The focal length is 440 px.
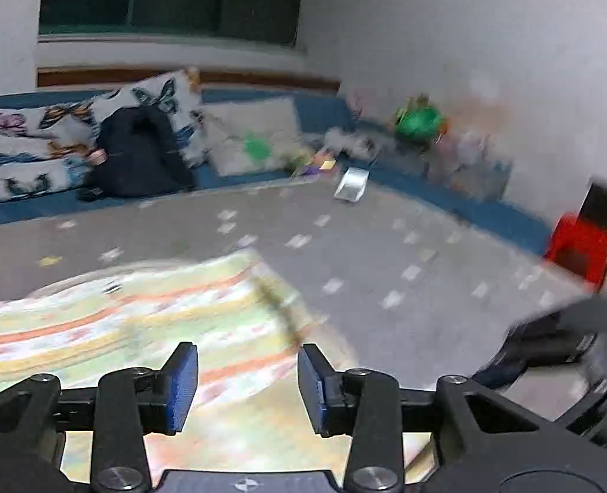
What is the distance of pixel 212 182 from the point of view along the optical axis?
5.941 feet

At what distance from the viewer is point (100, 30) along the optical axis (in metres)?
2.140

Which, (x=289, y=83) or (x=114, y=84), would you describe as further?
(x=289, y=83)

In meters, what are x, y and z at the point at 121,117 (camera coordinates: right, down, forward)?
(-0.650, -0.473, 1.432)

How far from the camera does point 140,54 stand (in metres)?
2.226

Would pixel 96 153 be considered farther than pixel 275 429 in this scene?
Yes

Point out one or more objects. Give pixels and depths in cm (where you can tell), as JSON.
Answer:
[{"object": "red stool", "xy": [578, 245], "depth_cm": 141.3}, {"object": "blue sofa", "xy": [50, 206]}, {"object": "black backpack", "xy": [141, 154], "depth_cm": 148.9}]

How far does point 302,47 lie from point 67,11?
1.729m

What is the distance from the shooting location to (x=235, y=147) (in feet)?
6.605

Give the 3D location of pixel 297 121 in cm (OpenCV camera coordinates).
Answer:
(-2.1, -67.5, 229.6)

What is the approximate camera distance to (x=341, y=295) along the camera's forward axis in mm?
475

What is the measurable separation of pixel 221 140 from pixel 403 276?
5.397ft

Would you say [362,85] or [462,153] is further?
[362,85]

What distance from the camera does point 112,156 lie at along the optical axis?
1.423 metres

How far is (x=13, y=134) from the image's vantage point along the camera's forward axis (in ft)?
4.591

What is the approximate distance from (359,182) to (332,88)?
2239 millimetres

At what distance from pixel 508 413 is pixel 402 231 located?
62.1 centimetres

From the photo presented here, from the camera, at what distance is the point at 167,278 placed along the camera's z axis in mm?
451
